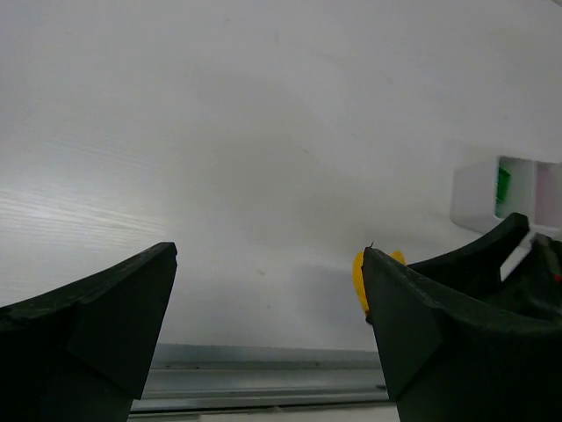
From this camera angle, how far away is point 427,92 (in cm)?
52.8

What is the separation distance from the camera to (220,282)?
0.38m

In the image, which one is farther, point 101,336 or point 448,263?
point 448,263

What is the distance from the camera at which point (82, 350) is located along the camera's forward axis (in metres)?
0.08

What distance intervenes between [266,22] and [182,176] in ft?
0.75

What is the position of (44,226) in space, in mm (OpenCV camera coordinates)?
(-221, 11, 318)

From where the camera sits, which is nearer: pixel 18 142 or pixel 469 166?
pixel 18 142

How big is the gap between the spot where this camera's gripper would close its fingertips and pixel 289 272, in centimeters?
26.5

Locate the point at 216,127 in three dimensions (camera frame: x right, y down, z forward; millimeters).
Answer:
(-74, -98, 392)

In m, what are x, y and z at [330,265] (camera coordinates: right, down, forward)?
(0.062, 0.063, 0.431)

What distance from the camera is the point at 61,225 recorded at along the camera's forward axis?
0.32 m

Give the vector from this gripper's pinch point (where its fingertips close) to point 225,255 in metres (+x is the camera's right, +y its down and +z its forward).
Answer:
(-0.055, 0.029, 0.231)

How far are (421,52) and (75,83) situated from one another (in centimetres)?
48.1

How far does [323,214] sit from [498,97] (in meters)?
0.42

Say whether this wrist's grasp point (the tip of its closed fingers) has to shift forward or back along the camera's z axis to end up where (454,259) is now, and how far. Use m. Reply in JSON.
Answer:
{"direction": "forward", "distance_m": 0.118}

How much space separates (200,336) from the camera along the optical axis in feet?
1.19

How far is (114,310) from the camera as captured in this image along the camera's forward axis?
3.80 inches

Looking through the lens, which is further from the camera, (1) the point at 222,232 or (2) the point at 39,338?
(1) the point at 222,232

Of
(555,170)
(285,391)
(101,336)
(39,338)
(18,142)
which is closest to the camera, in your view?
(39,338)

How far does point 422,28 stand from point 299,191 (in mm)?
352

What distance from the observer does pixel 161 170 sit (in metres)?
0.36

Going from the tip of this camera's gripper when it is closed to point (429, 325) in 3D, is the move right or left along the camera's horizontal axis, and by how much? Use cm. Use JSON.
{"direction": "right", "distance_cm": 4.2}

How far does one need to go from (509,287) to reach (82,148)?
14.88 inches

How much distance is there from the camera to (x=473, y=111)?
1.853 ft

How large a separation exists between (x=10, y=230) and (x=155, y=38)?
0.800 ft

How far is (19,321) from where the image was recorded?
6.5cm

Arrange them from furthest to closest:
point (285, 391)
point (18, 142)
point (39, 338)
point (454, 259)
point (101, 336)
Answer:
1. point (285, 391)
2. point (18, 142)
3. point (454, 259)
4. point (101, 336)
5. point (39, 338)
